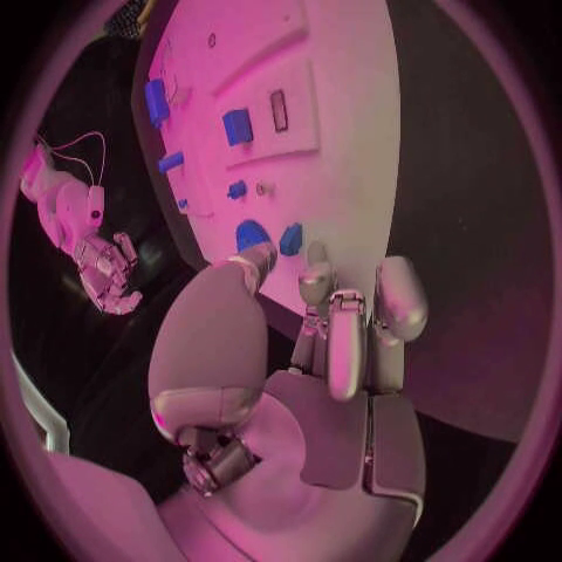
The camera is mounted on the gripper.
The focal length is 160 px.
Is the surface at column 241, row 204 set back farther from the camera than the surface at column 283, row 198? yep
Is the surface at column 191, row 170 set back farther from the camera than the surface at column 363, row 156? yep
Is the surface at column 235, row 224 set back farther from the camera than the surface at column 245, row 129? yep
